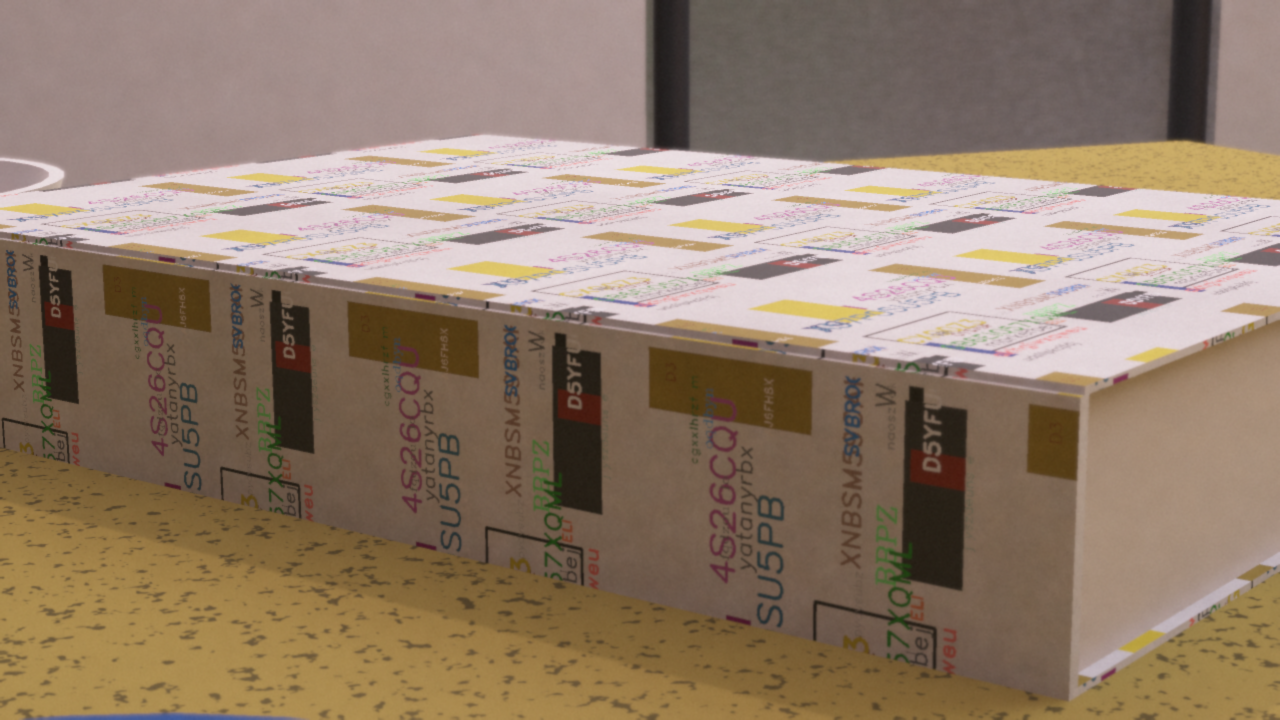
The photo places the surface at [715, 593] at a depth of 26.1 centimeters.
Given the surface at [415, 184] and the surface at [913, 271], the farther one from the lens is the surface at [415, 184].
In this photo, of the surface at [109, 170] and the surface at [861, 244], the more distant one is the surface at [109, 170].
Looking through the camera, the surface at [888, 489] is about 24.3 centimeters away.
